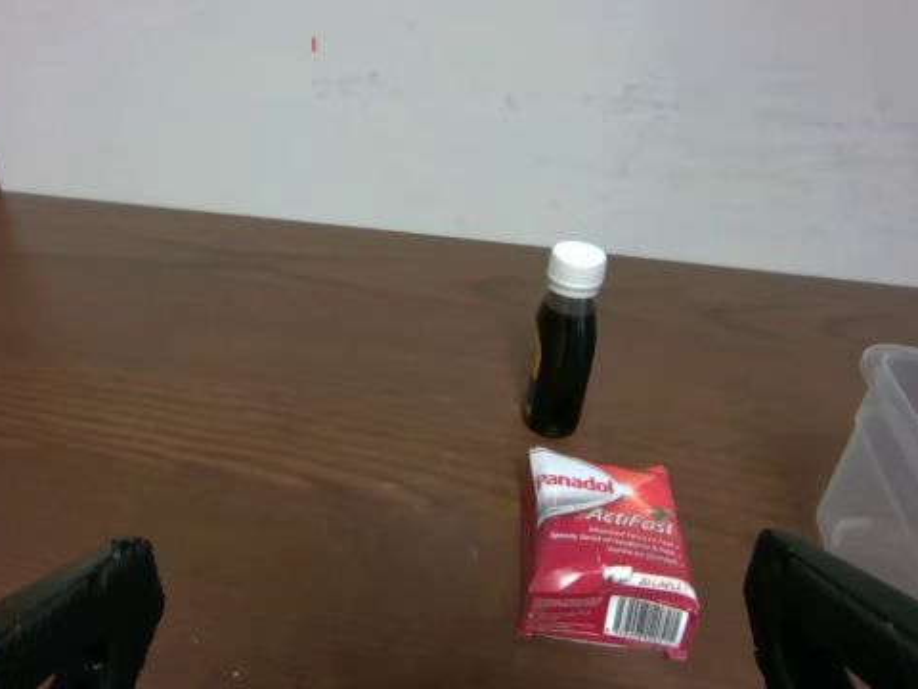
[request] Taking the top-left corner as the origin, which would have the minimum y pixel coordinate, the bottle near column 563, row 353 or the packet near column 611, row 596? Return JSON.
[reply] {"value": "the bottle"}
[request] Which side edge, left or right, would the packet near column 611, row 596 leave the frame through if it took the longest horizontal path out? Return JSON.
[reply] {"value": "left"}
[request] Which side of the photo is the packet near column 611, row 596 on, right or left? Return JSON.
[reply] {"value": "right"}
